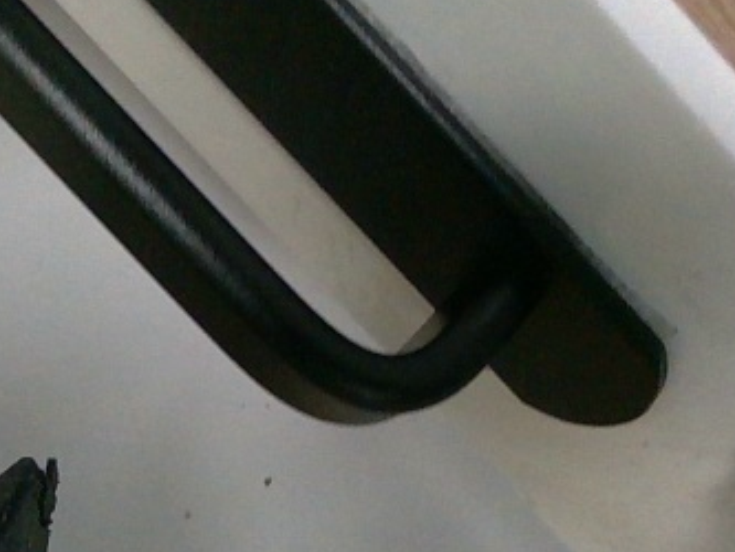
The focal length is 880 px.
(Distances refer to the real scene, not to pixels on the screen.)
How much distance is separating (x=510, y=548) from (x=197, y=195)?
0.238 m

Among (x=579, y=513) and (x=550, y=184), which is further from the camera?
(x=579, y=513)

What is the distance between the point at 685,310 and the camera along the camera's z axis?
0.099m

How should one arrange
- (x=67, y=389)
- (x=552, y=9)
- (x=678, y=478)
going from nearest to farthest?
(x=552, y=9)
(x=678, y=478)
(x=67, y=389)

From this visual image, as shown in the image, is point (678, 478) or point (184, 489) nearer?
point (678, 478)

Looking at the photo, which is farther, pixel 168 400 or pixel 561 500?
pixel 168 400

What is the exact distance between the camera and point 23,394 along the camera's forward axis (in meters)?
0.241

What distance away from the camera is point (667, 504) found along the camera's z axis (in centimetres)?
12.3

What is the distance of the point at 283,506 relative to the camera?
0.868 ft

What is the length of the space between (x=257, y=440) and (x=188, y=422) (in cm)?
2.2

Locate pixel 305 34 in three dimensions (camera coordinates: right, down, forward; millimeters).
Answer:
(-7, -27, 98)

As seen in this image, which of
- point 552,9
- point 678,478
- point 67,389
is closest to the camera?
point 552,9

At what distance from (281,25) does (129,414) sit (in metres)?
0.179

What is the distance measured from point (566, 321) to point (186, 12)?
5.9cm

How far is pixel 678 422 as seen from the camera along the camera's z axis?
0.112 meters

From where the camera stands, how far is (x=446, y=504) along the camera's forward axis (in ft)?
0.948

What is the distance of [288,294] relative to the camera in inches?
3.45

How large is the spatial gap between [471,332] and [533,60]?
0.030 m

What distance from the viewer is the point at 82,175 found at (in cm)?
8.5

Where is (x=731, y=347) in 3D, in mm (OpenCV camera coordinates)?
(40, 8, 100)

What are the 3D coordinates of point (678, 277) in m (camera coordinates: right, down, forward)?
(0.033, 0.000, 0.097)

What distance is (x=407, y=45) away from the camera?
0.094 m
